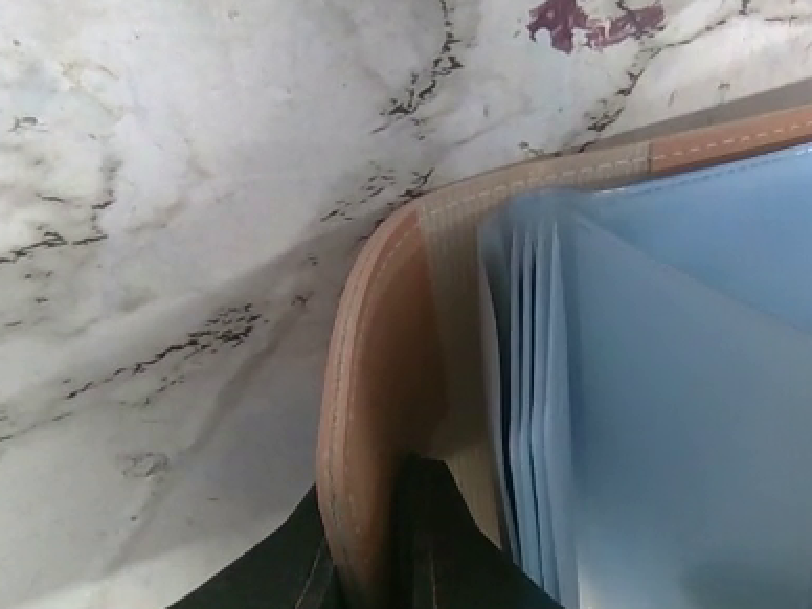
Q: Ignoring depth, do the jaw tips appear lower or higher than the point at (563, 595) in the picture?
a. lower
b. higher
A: b
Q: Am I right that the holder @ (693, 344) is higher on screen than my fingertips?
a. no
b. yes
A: b
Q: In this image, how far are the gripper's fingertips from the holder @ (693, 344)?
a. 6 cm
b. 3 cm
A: a
